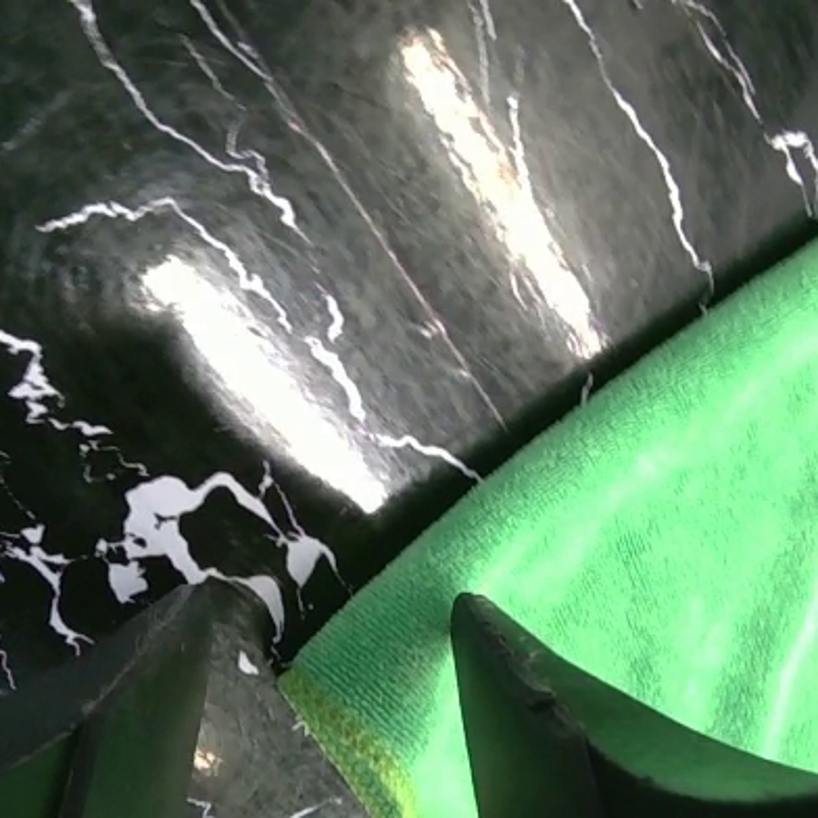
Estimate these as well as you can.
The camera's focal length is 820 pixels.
Could you estimate how far the green towel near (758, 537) is from the fingertips of the gripper? A rough figure will do. ~12 cm.
